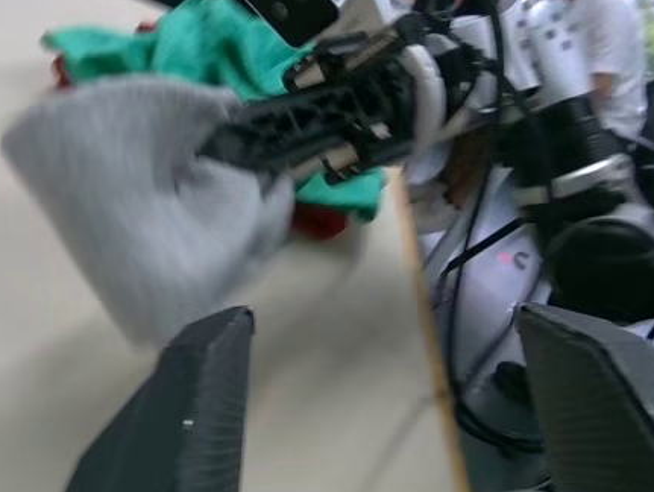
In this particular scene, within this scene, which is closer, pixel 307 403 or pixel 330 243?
pixel 307 403

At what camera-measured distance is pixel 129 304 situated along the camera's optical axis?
0.18 meters

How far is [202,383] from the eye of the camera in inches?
2.73

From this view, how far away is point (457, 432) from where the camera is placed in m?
0.31

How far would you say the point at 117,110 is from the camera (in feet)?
0.56

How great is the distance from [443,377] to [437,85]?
0.15m

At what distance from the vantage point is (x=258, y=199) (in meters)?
0.22

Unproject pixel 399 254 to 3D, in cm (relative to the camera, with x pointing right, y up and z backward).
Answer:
(4.8, -0.6, -39.7)

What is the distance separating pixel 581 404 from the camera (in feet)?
0.25

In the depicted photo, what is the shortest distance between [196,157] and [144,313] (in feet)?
0.18

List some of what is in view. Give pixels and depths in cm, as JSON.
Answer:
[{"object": "red t-shirt", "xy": [320, 220], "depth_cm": 39.6}, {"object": "shorts", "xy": [216, 40], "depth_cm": 44.2}]

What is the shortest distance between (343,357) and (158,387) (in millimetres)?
241

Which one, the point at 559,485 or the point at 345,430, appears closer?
the point at 559,485

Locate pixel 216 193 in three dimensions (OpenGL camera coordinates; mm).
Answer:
(-37, 17, -201)

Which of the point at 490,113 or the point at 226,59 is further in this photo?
the point at 226,59

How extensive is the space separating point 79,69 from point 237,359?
37.0 centimetres

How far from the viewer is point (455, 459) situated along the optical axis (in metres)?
0.28

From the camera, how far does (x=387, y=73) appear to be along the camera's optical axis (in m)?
0.26
